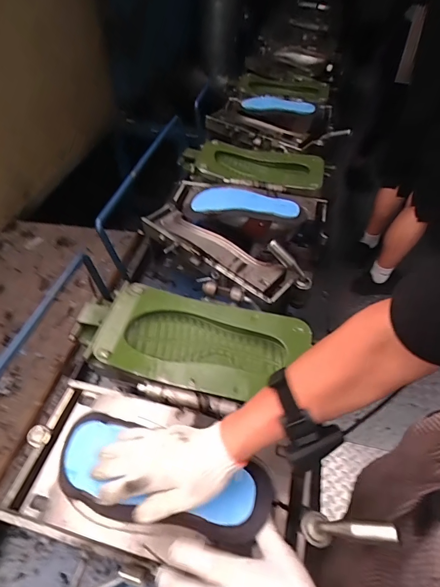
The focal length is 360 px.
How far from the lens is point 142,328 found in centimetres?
62.8

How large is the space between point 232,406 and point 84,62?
1350 mm

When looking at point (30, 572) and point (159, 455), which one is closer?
point (159, 455)

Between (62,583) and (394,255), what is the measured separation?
1.67 m

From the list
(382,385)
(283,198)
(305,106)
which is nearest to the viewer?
(382,385)

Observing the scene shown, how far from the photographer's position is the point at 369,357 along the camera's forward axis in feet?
1.17

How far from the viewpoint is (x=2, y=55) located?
1046 mm

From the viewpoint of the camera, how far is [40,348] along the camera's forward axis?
0.77 meters

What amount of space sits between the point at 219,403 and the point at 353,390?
210 mm

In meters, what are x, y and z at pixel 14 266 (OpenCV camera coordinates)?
(-0.550, -0.073, 0.950)

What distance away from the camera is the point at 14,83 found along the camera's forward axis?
3.663ft

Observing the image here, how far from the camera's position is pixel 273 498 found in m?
0.45

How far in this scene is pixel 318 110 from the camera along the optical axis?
4.196ft

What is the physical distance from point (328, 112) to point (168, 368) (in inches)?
48.68

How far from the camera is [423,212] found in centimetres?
149.0

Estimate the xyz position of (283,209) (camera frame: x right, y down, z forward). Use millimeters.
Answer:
(149, -196, 829)

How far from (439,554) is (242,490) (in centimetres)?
21.0

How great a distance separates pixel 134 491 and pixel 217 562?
0.11m

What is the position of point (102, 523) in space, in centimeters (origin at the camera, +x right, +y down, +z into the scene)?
(-13.9, 27.3, 42.1)

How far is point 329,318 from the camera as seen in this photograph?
6.106ft

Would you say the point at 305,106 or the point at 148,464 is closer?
the point at 148,464

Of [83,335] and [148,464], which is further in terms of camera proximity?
[83,335]

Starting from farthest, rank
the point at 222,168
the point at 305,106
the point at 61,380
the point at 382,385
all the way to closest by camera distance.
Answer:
1. the point at 305,106
2. the point at 222,168
3. the point at 61,380
4. the point at 382,385
